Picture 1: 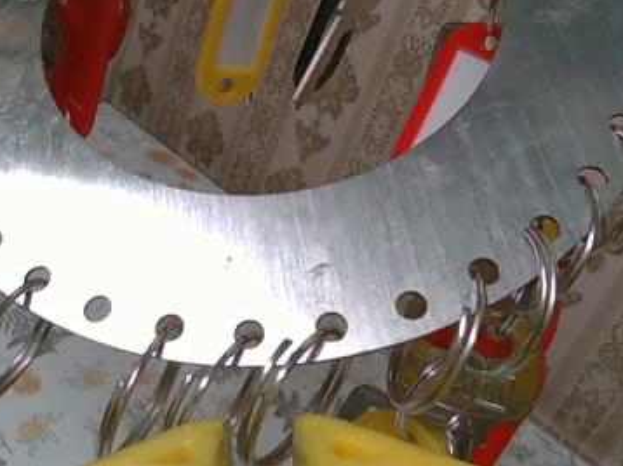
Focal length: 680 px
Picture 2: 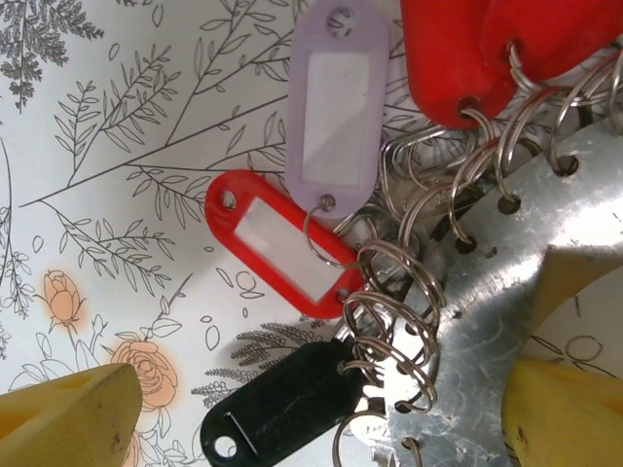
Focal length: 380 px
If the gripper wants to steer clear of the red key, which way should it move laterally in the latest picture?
Left
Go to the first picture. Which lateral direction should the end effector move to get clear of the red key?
Right
